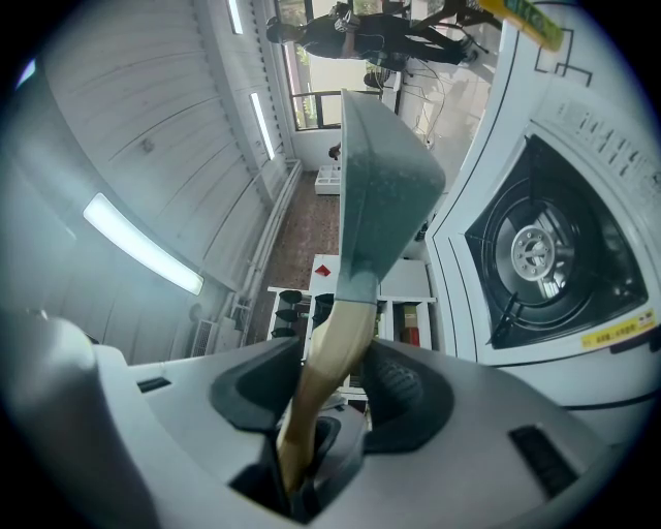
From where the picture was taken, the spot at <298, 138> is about eleven feet away.
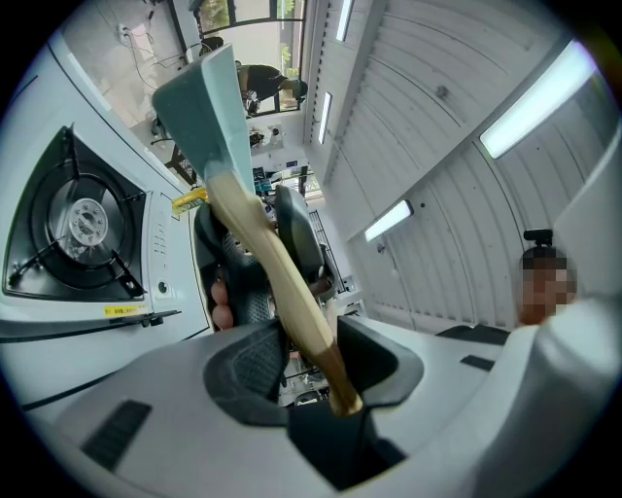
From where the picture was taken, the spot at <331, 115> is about eight feet away.
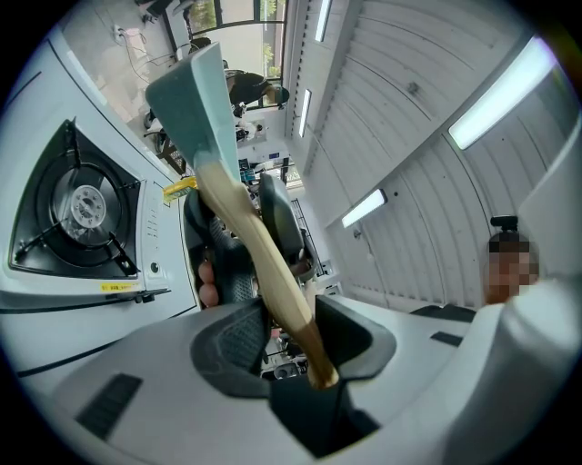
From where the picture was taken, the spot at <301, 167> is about thirteen feet away.
